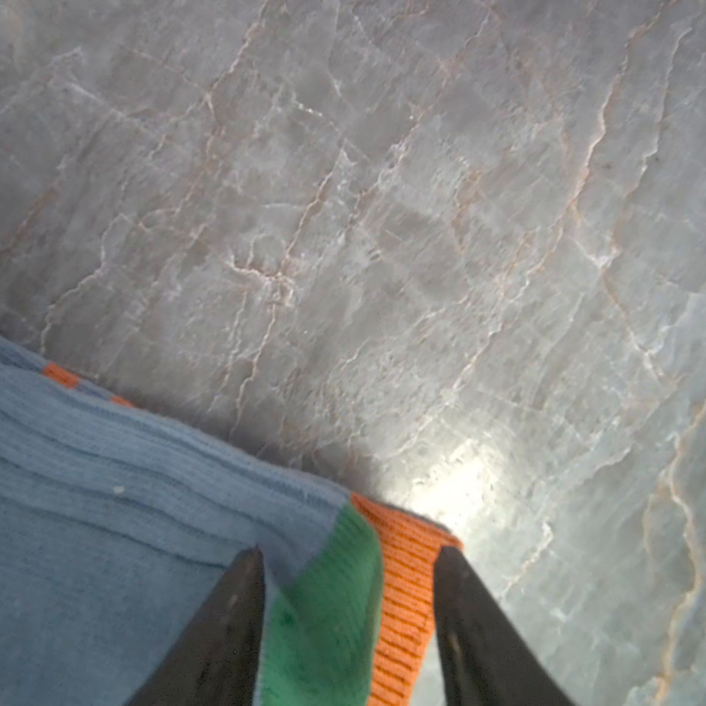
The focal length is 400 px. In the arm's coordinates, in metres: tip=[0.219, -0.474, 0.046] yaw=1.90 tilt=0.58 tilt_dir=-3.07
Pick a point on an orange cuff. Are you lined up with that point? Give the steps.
Orange cuff: at (407, 587)
Where the gripper would land: (335, 556)
Gap right in the picture ≈ 0.021 m
Gap up in the picture ≈ -0.010 m
Picture right, in the arm's axes = (cos(yaw), sin(yaw)) = (cos(1.90), sin(1.90)) = (-0.323, 0.946)
Picture up, in the arm's axes = (-sin(yaw), cos(yaw)) = (-0.946, -0.323)
Move = gap right × picture right + gap up × picture up = 0.021 × (-0.323, 0.946) + (-0.010) × (-0.946, -0.323) = (0.003, 0.023) m
Goal = tip + move = (0.219, -0.474) + (0.003, 0.023) = (0.222, -0.451) m
Distance to move = √(0.003² + 0.023²) = 0.023 m
Lined up (within 0.02 m)? 0.023 ≥ 0.02, so no
